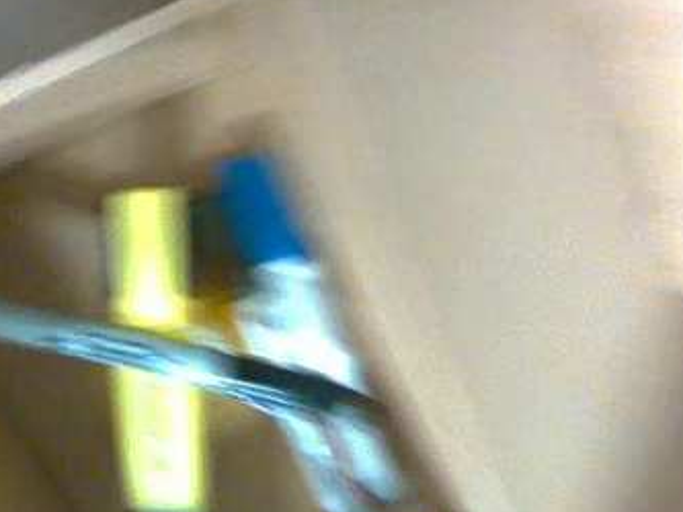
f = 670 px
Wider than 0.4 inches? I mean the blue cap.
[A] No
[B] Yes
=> B
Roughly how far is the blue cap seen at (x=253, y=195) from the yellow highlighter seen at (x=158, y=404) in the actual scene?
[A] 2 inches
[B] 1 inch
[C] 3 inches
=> C
